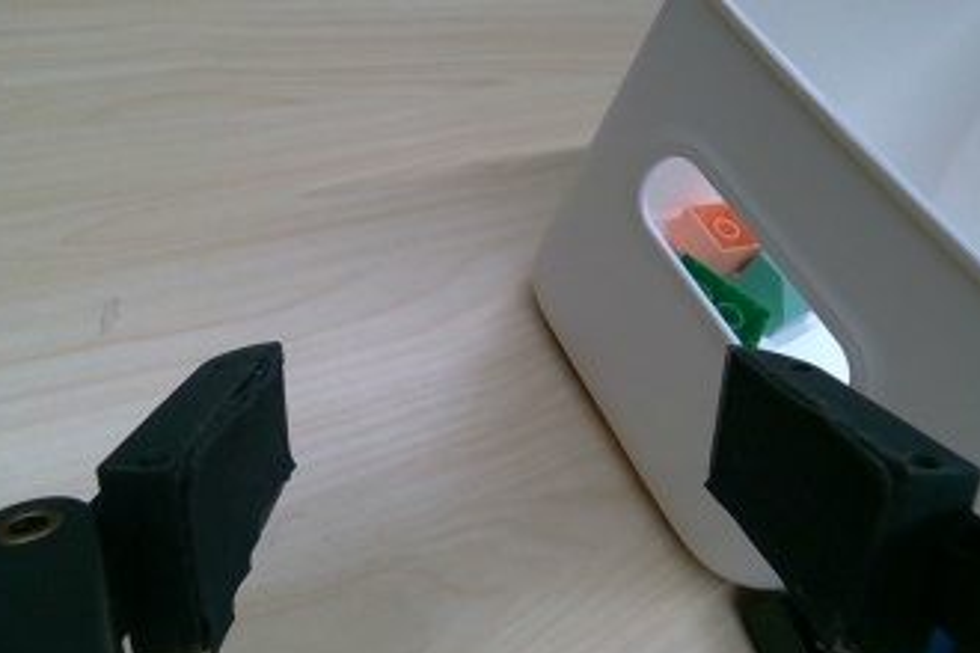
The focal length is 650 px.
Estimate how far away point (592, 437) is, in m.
0.26
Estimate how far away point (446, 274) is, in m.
0.29
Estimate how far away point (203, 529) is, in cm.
7.1
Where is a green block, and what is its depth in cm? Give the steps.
Position in the image: (761, 280)
Edge pixels: (751, 265), (789, 321)
Apparent size = sqrt((789 - 751)**2 + (321 - 265)**2) = 68 px
Actual size ~ 3.3 cm
Depth = focal length * actual size / apparent size = 650 * 3.3 / 68 = 31.5 cm
